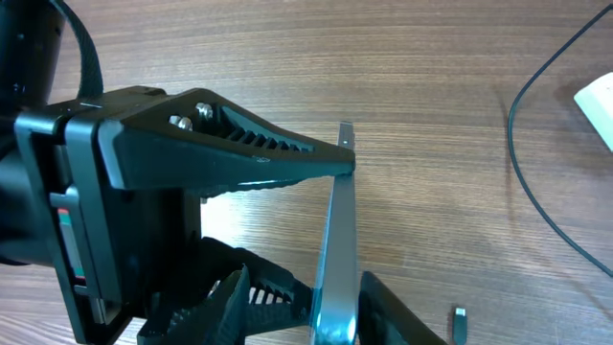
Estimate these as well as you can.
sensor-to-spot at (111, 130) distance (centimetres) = 8.3
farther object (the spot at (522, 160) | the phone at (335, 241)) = spot at (522, 160)
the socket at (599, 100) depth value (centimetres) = 30.5
